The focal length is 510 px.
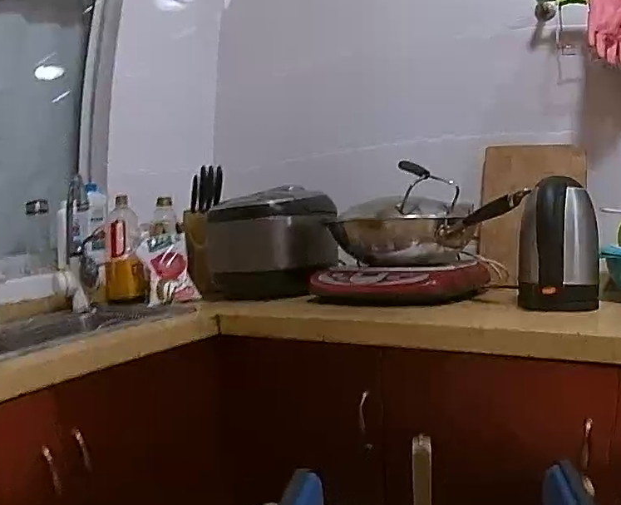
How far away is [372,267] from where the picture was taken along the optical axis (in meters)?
1.017

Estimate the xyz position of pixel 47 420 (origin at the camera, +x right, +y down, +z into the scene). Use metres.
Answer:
(-0.406, 0.221, 0.661)

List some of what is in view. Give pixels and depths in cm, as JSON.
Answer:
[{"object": "counter", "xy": [554, 333], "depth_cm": 62.3}]

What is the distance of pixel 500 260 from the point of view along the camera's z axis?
1.155m

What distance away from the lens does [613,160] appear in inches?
41.36

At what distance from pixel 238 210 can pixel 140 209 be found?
0.395m

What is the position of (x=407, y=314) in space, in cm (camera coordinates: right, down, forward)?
(15.7, 10.0, 80.9)

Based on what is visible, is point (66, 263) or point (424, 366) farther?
point (66, 263)

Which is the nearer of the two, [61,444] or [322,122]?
[61,444]

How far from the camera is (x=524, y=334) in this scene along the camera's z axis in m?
0.646

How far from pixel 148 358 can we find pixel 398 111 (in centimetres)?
92.5

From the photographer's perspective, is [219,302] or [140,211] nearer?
[219,302]

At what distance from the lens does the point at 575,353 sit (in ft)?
1.980

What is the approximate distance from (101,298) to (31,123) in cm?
63.6

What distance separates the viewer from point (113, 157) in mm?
1429

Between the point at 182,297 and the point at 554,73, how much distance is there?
3.445ft

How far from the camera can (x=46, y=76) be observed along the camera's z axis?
1423 mm

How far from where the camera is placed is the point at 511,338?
2.154ft
